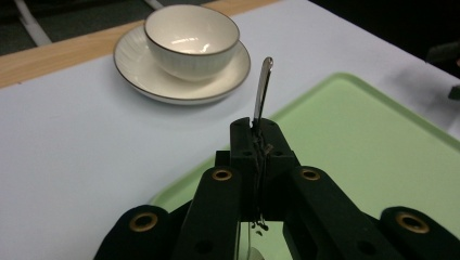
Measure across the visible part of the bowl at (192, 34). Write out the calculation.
Physical size: about 11.0 cm
Edge pixels: (145, 25), (231, 57)
Size in the image = sqrt((231 - 145)^2 + (57 - 25)^2) = 92 px
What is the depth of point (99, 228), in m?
0.202
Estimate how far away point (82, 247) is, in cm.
19.2
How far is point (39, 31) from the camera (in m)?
1.264
